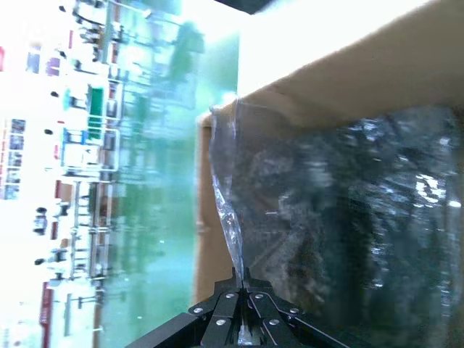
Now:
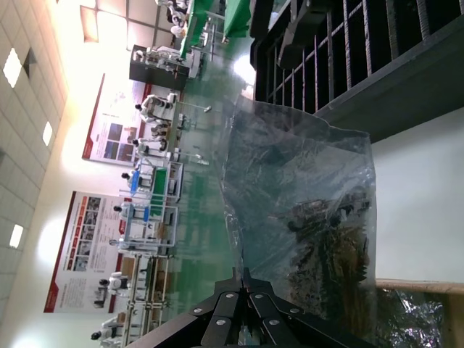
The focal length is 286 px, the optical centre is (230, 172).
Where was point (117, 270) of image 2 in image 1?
[55, 197]
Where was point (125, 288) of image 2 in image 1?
[66, 214]
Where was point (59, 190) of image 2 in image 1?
out of view
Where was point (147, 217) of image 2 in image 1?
[85, 141]
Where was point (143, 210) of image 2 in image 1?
[80, 134]
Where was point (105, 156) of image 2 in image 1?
[27, 70]
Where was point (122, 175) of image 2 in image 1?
[51, 94]
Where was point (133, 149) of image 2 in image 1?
[60, 62]
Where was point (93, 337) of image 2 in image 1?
[36, 263]
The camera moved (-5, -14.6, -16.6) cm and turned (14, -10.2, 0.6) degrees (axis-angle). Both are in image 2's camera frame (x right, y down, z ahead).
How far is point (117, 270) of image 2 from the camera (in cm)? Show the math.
Match in image 1: (55, 197)
Lens distortion: small
With the camera's turn undone = (55, 197) rotated by (-14, 10.2, -0.6) degrees = (113, 267)
Shift in x = 113 - 117 = -4 px, too small to triangulate
Depth by eye ~ 715.9 cm
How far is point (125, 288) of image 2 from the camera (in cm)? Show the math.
Match in image 1: (66, 214)
Lens distortion: small
With the camera's turn undone = (66, 214) rotated by (-14, 10.2, -0.6) degrees = (121, 284)
Shift in x = 121 - 125 = -4 px, too small to triangulate
Depth by eye ~ 645.6 cm
